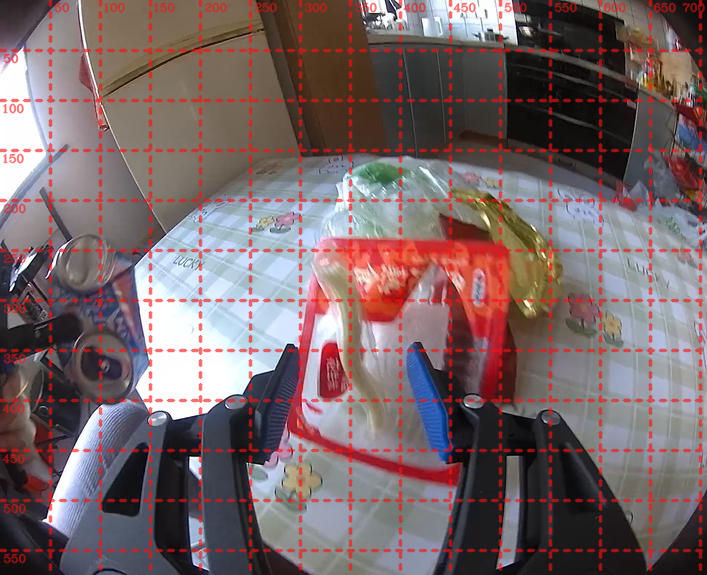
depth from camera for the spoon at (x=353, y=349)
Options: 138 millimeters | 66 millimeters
138 millimeters
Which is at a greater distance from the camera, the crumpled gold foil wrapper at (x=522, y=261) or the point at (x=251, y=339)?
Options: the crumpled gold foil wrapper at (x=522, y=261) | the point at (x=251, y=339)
the point at (x=251, y=339)
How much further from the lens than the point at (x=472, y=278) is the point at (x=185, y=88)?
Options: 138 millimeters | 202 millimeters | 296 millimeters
296 millimeters
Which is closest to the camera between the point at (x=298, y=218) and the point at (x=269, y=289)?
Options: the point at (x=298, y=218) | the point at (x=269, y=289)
the point at (x=269, y=289)
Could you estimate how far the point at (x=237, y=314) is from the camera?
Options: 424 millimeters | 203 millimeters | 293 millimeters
293 millimeters
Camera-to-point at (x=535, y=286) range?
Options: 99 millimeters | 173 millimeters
173 millimeters
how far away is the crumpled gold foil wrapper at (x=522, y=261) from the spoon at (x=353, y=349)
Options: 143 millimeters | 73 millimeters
143 millimeters
